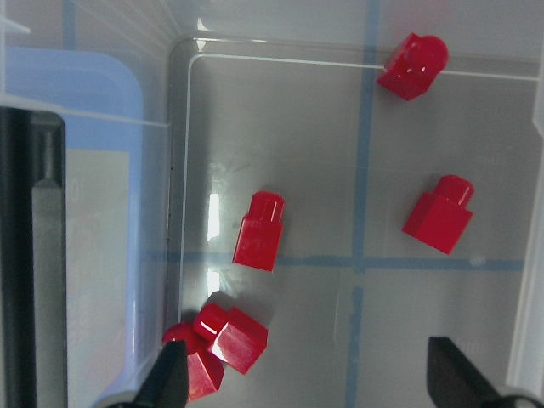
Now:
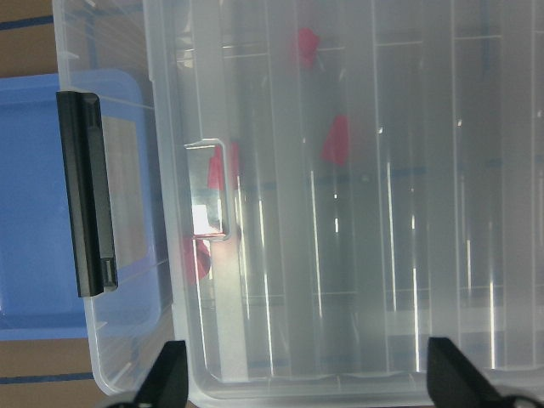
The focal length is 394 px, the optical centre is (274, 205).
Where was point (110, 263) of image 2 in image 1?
out of view
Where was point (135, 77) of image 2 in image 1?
[137, 73]
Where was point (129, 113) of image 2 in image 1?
[121, 136]
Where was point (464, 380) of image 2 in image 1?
on the gripper
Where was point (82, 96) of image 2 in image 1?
[27, 117]
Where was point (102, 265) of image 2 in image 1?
out of view
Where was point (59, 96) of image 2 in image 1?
out of view
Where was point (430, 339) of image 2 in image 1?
on the gripper
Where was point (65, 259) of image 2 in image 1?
out of view
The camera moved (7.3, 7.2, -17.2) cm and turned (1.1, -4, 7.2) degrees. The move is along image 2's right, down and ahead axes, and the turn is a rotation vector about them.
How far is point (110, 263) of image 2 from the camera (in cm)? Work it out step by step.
Same point in image 1: out of view, so can't triangulate
Depth ≈ 35.1 cm
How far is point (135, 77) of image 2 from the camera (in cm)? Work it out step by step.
Same point in image 1: (137, 73)
Lens distortion: small
With the camera's turn undone = (137, 73) rotated by (-1.1, 4, -7.2) degrees = (153, 100)
Shift in y = 100 - 77 = 23 px
Pixels from centre = 100 - 205 = -105 px
Depth = (focal length × move down - pixels from centre × move ahead) / shift = (394 × 7.2 - (-105) × (-17.2)) / 23 = (2836.8 - 1806) / 23 = 1030.8 / 23 = 44.8 cm
